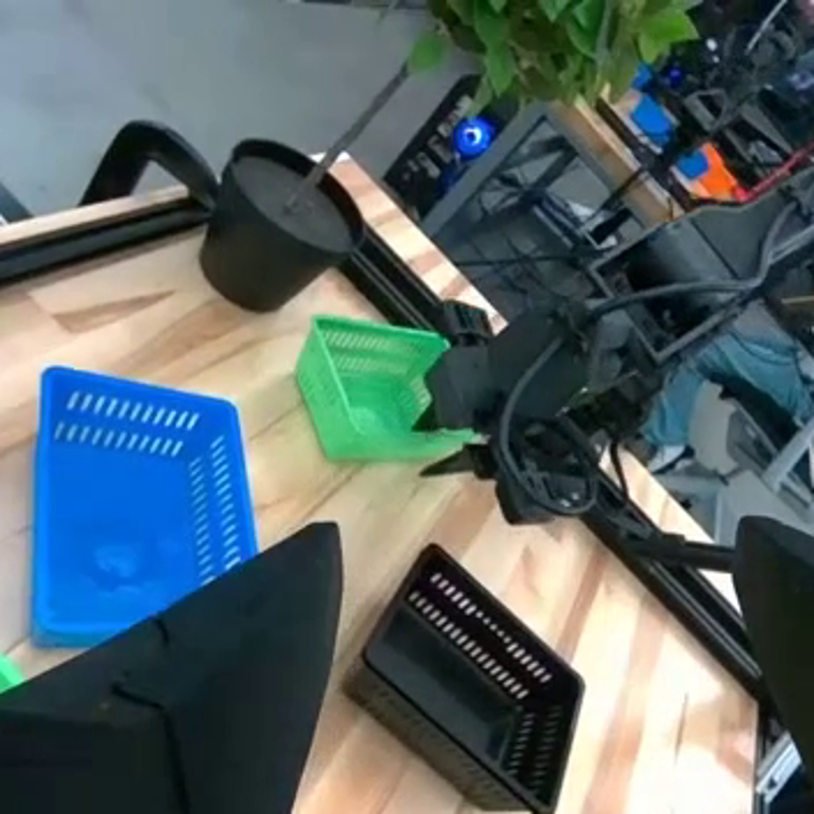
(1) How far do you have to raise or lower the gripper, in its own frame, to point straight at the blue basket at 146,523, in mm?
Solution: 158 down
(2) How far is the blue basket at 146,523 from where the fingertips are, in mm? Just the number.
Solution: 408
